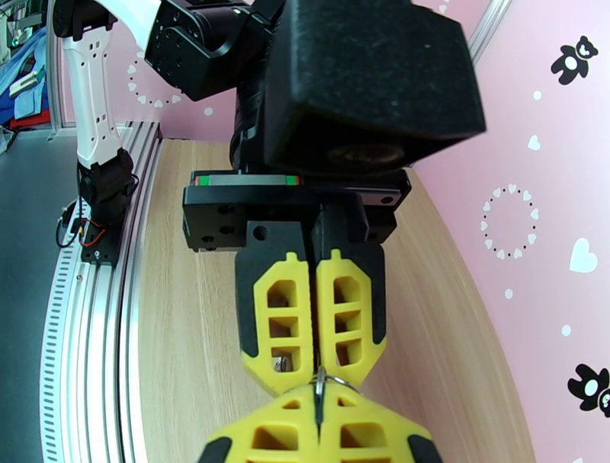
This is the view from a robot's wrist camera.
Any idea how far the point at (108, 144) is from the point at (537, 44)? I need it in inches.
35.0
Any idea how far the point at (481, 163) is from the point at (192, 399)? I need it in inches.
30.7
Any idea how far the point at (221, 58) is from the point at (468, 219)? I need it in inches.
28.9
